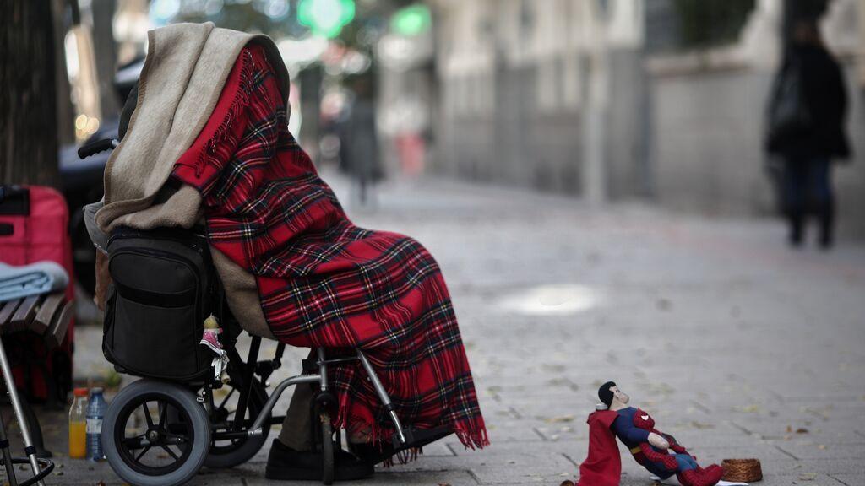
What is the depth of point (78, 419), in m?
9.595
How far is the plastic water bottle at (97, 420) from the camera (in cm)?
941.3
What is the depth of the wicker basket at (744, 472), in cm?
894.1
